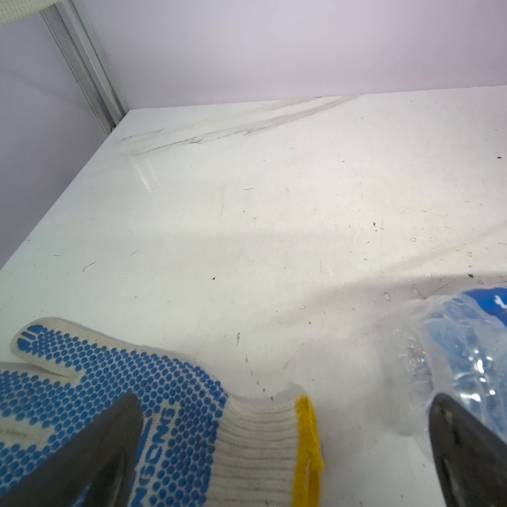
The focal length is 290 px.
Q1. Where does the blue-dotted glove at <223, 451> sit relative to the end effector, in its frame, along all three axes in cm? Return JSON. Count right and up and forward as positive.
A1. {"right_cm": -2.9, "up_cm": -4.9, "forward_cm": 1.8}

